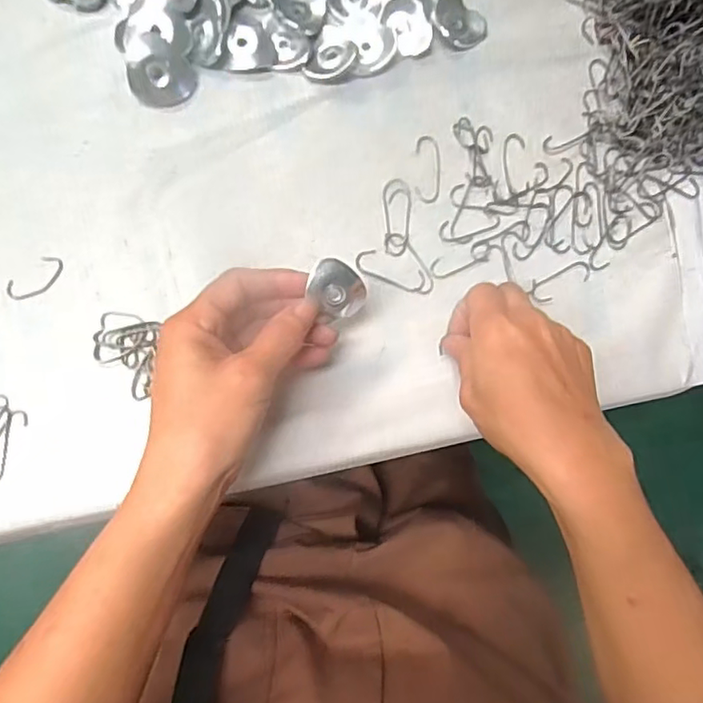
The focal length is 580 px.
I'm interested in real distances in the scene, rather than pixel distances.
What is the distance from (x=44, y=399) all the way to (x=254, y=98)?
21.5 centimetres

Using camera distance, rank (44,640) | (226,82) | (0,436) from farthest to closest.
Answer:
(226,82), (0,436), (44,640)

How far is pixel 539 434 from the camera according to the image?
27.0 cm

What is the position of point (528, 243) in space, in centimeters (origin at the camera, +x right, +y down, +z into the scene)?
(11.7, -6.9, 37.9)

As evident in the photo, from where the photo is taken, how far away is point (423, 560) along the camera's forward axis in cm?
40.5

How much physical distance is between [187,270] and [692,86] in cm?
34.6

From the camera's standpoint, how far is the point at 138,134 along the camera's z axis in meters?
0.362

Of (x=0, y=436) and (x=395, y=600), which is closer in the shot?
(x=0, y=436)

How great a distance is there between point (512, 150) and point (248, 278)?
0.660 feet

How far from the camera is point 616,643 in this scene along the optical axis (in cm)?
26.0

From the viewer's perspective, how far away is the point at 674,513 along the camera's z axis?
126.8 cm

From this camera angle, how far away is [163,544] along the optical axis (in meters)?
0.255

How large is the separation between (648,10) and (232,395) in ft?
1.166

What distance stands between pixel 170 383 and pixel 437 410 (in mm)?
163

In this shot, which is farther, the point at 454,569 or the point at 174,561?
the point at 454,569

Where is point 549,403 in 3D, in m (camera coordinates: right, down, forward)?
(0.096, 0.026, 0.272)

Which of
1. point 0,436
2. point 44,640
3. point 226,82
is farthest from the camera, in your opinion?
point 226,82

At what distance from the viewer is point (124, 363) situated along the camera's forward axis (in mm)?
343

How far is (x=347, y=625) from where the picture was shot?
0.368 meters

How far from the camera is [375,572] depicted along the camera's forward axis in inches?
15.82

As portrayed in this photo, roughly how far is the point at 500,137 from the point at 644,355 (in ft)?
0.569

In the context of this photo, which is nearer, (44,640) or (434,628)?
(44,640)

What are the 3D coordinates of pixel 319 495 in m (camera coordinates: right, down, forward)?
(-0.025, 0.116, 0.453)
